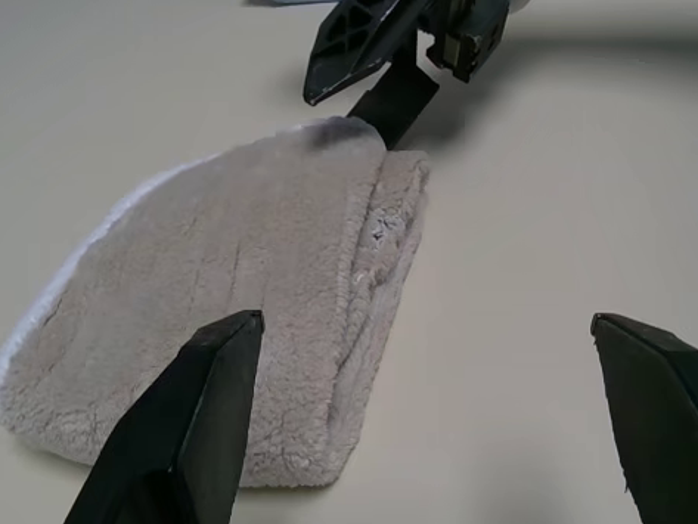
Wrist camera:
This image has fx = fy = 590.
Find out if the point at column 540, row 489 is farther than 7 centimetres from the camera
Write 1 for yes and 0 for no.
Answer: 1
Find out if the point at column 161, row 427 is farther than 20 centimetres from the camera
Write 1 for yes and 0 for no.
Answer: 0
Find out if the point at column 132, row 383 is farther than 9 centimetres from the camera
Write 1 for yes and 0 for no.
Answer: 1
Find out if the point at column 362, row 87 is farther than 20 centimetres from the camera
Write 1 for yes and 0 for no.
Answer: 1
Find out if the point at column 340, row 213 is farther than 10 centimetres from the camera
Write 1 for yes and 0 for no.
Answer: 1
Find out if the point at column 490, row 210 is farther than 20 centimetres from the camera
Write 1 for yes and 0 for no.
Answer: 1
